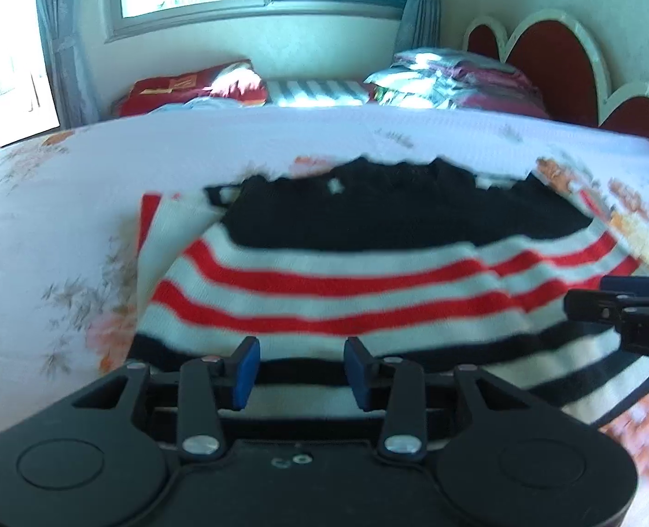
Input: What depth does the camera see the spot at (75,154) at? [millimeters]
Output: Approx. 367 millimeters
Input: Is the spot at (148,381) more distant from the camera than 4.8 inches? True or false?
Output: False
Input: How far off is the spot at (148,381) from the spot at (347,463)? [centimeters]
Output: Approx. 6.1 centimeters
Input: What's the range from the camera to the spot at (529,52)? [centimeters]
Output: Approx. 116.4 centimeters
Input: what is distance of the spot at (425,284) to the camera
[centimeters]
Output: Approx. 21.0 centimeters
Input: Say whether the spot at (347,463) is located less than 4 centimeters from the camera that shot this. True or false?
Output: False
